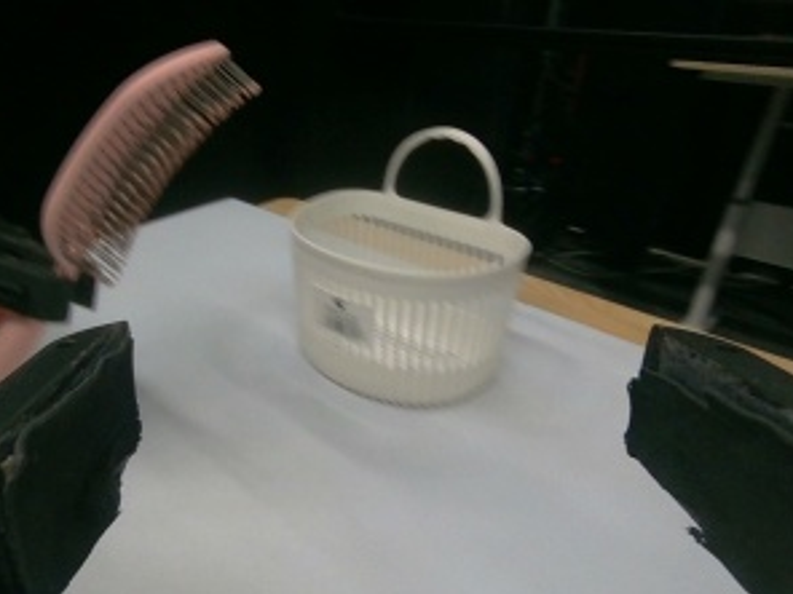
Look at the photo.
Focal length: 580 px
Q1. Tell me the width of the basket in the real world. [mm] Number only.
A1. 139

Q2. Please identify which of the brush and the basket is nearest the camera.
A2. brush

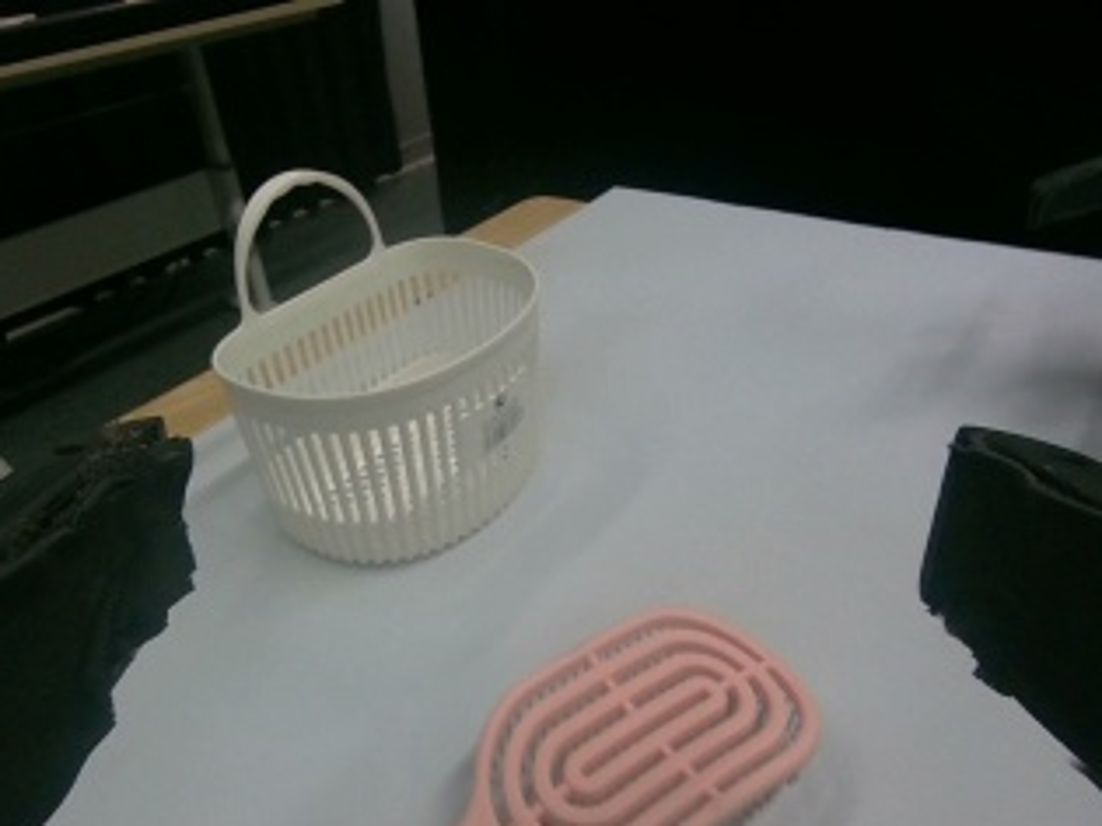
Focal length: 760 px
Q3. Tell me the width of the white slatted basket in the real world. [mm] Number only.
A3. 147

